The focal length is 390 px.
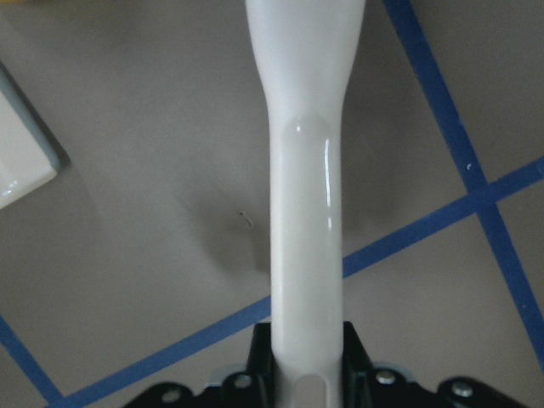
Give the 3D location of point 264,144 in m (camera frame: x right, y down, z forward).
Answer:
(-0.006, -0.026, 0.179)

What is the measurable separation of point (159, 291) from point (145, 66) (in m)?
0.107

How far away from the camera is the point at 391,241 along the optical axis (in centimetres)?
18.9

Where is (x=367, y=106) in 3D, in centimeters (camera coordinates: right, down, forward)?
(4.0, -4.2, 17.5)

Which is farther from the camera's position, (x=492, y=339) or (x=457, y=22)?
(x=492, y=339)

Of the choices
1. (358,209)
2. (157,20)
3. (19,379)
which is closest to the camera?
(157,20)

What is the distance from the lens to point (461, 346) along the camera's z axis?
0.664 ft

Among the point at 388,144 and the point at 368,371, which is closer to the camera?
the point at 368,371

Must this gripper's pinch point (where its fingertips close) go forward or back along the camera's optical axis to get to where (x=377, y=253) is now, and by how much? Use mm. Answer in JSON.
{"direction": "forward", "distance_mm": 31}

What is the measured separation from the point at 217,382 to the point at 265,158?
0.325 ft

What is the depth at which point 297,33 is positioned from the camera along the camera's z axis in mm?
132

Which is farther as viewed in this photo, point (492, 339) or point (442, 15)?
point (492, 339)

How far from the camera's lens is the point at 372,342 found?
7.95 inches

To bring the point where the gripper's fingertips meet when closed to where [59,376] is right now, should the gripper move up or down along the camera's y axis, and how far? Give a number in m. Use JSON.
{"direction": "down", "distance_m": 0.033}

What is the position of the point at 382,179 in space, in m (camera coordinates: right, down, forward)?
(0.049, -0.010, 0.182)

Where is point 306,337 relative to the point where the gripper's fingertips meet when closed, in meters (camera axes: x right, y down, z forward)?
(-0.001, -0.015, -0.030)

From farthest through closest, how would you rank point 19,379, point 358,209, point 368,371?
point 19,379 > point 358,209 > point 368,371

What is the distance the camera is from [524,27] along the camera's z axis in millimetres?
167

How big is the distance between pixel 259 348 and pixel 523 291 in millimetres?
143

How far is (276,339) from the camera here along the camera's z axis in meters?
0.132

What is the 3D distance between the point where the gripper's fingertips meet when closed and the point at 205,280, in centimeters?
6.1

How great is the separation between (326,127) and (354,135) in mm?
49

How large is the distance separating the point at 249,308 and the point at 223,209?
53 millimetres

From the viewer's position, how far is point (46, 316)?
7.83 inches

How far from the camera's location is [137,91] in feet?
0.565

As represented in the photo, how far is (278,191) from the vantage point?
133 mm

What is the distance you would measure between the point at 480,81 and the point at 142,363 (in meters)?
0.213
